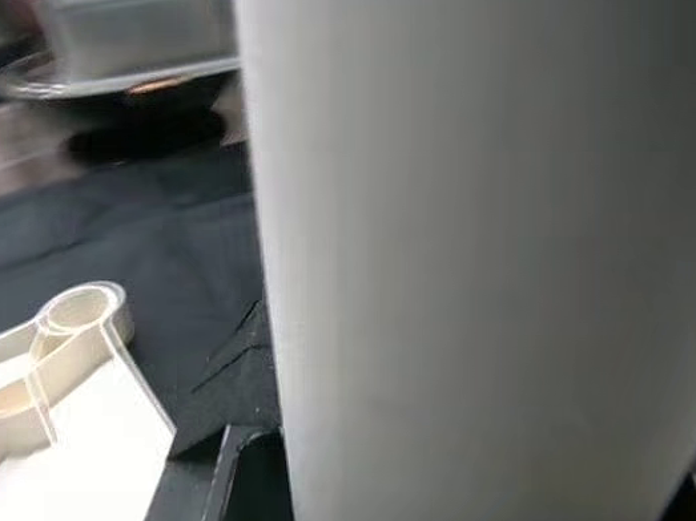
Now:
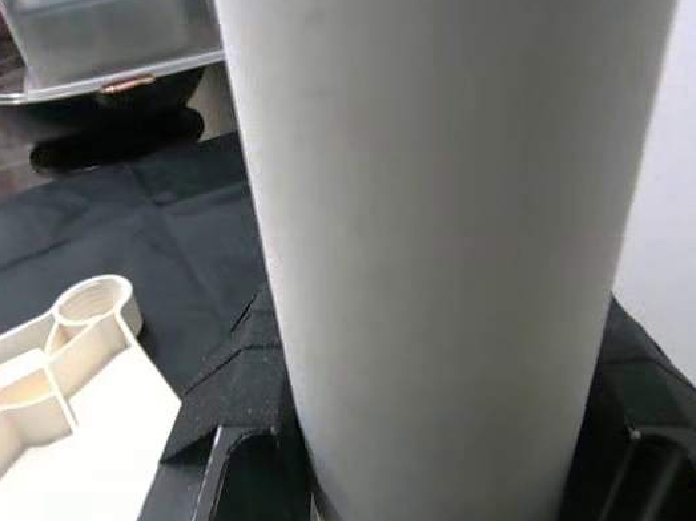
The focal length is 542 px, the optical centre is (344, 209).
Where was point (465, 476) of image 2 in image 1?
out of view
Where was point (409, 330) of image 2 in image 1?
out of view
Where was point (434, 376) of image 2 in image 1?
out of view
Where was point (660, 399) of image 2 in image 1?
on the gripper
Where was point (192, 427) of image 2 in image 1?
on the gripper
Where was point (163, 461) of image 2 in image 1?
on the gripper
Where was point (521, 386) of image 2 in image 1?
out of view
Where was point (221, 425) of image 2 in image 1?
on the gripper
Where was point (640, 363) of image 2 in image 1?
on the gripper
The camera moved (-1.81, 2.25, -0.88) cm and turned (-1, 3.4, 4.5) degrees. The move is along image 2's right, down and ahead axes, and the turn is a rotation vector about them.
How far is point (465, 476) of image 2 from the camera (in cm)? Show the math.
Match in image 1: out of view, so can't triangulate
Depth ≈ 5.5 cm
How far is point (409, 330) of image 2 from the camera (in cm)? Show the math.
Match in image 1: out of view, so can't triangulate
Depth ≈ 4.9 cm
